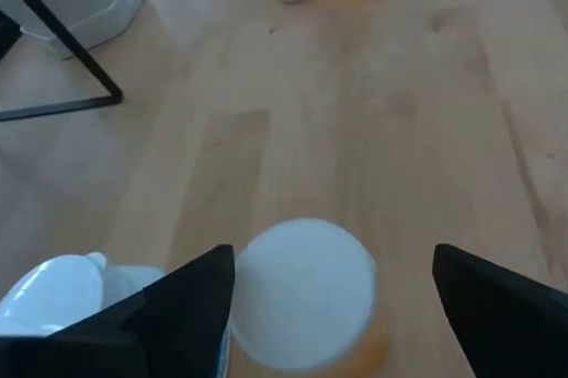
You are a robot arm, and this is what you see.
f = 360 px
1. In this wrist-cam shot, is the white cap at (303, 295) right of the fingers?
No
